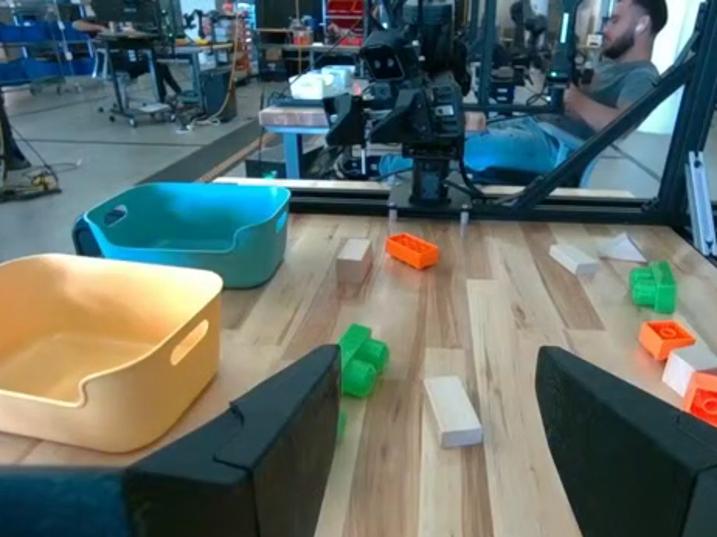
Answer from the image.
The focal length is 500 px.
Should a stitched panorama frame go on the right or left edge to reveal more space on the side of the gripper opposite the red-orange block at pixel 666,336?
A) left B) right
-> A
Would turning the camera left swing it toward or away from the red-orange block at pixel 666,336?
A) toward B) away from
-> B
